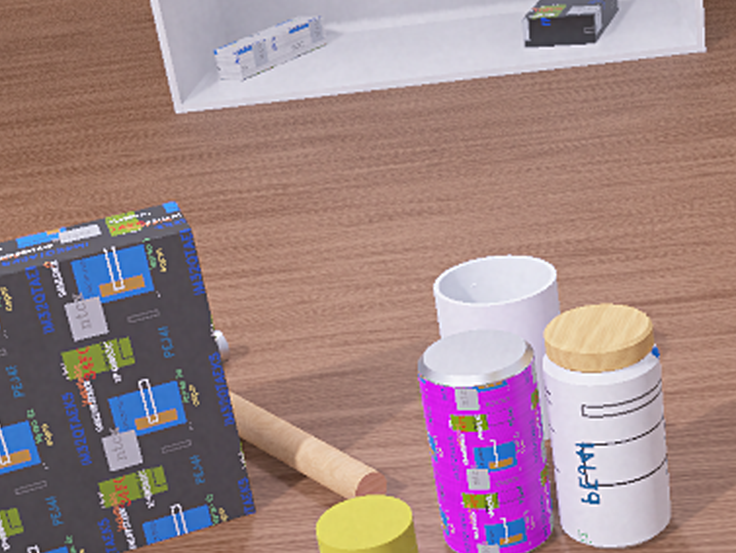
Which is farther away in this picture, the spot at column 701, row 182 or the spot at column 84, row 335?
The spot at column 701, row 182 lies farther out.
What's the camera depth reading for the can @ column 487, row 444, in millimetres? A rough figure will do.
About 752 mm.
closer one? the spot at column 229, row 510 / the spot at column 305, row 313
Going with the spot at column 229, row 510.
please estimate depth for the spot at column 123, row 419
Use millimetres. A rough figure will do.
It's roughly 833 mm from the lens.
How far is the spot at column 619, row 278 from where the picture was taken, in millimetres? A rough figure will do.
1131 mm from the camera.
